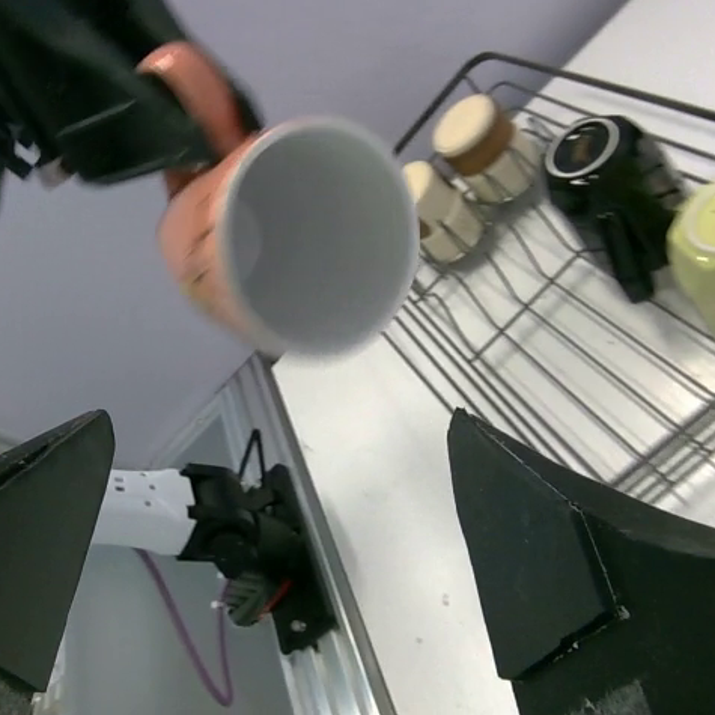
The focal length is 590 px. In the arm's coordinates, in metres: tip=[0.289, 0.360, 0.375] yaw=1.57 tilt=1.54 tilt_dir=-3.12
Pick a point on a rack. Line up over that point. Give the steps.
Rack: at (529, 348)
Where the gripper would land: (714, 648)
Error right in the picture ≈ -0.053 m
Error up in the picture ≈ 0.252 m
Picture right, in the arm's axes = (cos(yaw), sin(yaw)) = (cos(1.57), sin(1.57)) = (0.001, 1.000)
Picture up, in the arm's axes = (-sin(yaw), cos(yaw)) = (-1.000, 0.001)
Move = error right × picture right + error up × picture up = -0.053 × (0.001, 1.000) + 0.252 × (-1.000, 0.001) = (-0.252, -0.053) m
New position = tip + move = (0.289, 0.360) + (-0.252, -0.053) = (0.037, 0.307) m
Distance to move = √((-0.252)² + (-0.053)²) = 0.258 m
Lined up before the move (within 0.02 m)? 0.258 ≥ 0.02, so no
